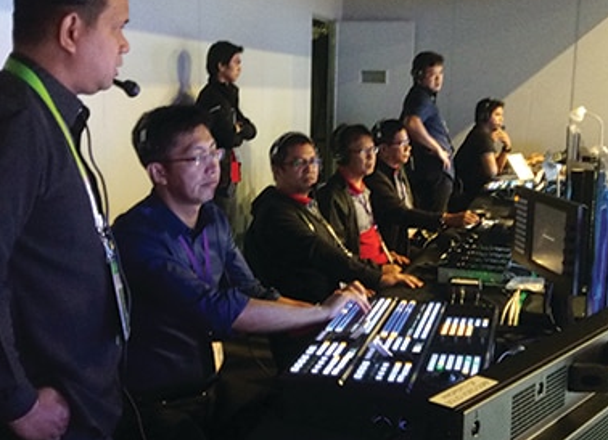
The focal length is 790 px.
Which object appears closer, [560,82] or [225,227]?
[225,227]

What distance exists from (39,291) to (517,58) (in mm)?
6444

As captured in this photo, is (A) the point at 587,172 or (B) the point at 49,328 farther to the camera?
(A) the point at 587,172

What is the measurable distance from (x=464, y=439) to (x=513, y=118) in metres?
6.88

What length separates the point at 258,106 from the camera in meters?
5.39

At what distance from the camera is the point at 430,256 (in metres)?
2.93

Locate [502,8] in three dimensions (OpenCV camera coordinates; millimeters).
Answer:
(1778, -1894, 7043)

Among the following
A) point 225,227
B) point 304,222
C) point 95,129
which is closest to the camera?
point 225,227

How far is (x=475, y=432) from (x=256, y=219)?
6.93 feet

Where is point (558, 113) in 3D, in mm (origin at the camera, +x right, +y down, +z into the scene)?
(2275, -955, 7035)

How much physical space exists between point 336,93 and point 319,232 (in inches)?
191

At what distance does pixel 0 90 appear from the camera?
1211mm

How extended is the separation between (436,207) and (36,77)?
3.51 m

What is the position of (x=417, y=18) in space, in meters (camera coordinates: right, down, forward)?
(1.05, -1.86, 7.26)

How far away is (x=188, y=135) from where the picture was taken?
1.78 metres

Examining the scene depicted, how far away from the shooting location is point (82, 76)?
134cm

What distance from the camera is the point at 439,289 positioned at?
2.36 meters

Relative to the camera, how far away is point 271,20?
18.4 ft

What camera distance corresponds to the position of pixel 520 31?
7.01m

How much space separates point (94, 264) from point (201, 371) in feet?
1.73

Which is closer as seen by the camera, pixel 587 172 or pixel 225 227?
pixel 587 172

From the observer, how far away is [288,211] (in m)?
2.58

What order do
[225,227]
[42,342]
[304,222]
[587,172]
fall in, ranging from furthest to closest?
[304,222] → [225,227] → [587,172] → [42,342]
